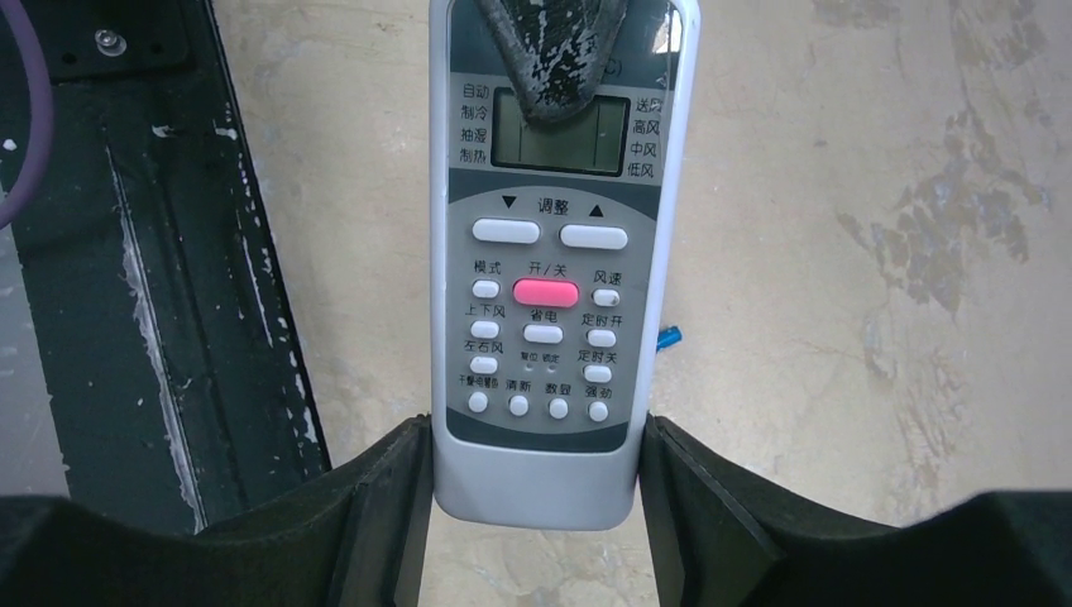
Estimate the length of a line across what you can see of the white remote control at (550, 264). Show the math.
Physical size ≈ 5.1 cm
Opposite edges: (431, 264), (666, 264)
Apparent size = 666 - 431 = 235 px
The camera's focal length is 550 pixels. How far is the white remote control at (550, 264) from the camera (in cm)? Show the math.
Distance from the camera = focal length × physical size / apparent size = 550 × 5.1 / 235 = 11.9 cm
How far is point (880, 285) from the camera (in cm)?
38.8
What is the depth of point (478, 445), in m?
0.132
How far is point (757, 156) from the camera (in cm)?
37.9
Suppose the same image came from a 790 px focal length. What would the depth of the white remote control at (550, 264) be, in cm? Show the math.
Distance from the camera = focal length × physical size / apparent size = 790 × 5.1 / 235 = 17.1 cm
